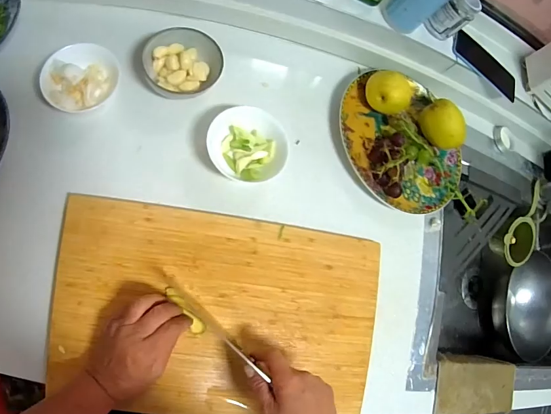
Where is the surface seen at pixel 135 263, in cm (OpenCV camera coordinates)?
(-17.5, 7.0, 48.1)

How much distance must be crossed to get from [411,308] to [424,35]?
468 millimetres

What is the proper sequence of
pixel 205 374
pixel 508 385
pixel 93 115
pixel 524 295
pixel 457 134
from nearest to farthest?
pixel 205 374
pixel 93 115
pixel 457 134
pixel 508 385
pixel 524 295

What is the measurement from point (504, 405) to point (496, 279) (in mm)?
373

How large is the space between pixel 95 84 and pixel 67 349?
0.369 metres

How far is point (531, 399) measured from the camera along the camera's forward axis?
71.2 centimetres

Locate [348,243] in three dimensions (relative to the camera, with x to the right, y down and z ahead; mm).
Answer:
(110, 52, 594)

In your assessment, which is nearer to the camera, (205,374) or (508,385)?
(205,374)

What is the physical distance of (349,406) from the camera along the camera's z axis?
53.9 centimetres

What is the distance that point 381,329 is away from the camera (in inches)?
23.87

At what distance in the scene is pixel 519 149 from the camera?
2.665ft

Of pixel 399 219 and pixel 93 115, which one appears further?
pixel 399 219

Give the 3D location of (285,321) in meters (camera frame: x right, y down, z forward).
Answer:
(0.015, 0.154, 0.532)

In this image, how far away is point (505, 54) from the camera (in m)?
0.712

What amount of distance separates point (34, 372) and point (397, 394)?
56.4cm

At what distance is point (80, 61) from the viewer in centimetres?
51.7

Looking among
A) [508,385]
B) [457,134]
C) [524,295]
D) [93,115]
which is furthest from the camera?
[524,295]

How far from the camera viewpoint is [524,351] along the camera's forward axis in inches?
35.55

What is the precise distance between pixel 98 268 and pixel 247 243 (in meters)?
0.198

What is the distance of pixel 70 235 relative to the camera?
0.466m

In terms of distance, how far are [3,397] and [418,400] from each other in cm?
122.3

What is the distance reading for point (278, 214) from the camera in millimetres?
565
